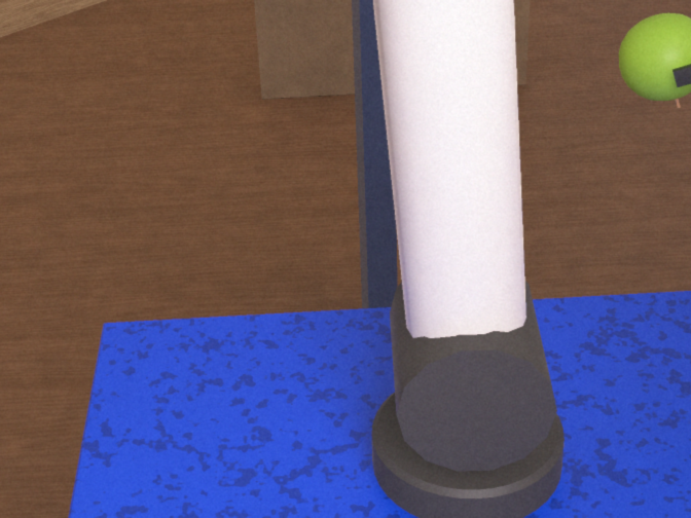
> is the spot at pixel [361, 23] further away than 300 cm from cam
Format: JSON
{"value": false}
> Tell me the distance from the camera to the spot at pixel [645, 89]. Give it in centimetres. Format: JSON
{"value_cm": 93.7}
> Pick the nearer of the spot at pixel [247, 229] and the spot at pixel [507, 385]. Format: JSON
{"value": "spot at pixel [507, 385]"}
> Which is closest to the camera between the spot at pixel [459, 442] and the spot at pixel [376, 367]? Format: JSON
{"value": "spot at pixel [459, 442]"}
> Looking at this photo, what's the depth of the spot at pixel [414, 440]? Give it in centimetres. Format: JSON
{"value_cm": 83.5}
